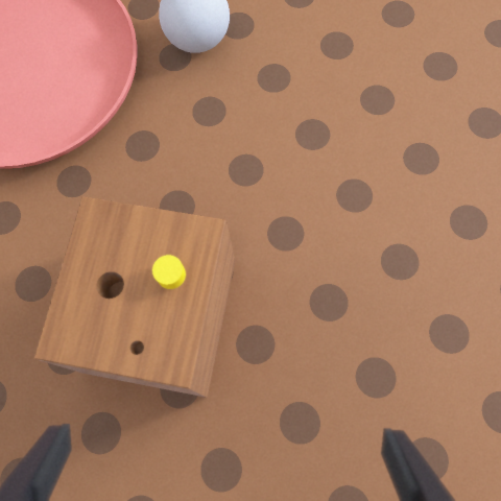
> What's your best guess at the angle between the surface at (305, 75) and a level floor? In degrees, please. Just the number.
0
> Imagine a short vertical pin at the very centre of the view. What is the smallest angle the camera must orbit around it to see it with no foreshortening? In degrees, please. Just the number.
72
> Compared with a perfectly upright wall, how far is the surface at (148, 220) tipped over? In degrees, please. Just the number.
90
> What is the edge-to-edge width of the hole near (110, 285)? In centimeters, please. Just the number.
1
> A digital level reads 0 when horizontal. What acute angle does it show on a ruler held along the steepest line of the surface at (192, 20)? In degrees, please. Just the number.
48
